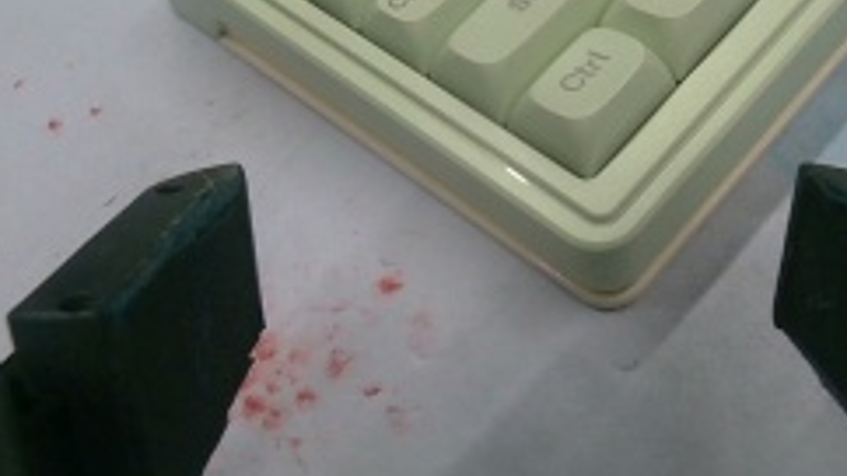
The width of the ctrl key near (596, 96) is 2.2 cm.
